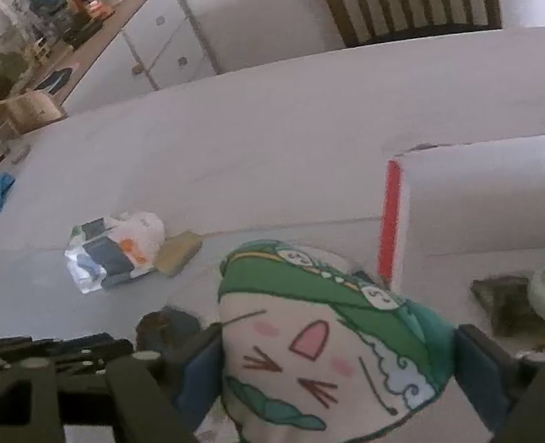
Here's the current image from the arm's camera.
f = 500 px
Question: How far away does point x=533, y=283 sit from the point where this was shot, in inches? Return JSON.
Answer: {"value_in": 11}

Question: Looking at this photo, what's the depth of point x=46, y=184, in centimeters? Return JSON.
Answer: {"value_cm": 77}

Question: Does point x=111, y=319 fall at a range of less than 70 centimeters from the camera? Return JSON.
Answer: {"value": true}

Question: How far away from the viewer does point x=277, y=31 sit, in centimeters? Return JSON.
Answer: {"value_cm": 140}

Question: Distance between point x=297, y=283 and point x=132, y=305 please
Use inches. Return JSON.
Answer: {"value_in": 16}

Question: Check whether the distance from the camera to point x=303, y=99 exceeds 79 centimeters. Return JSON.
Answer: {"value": false}

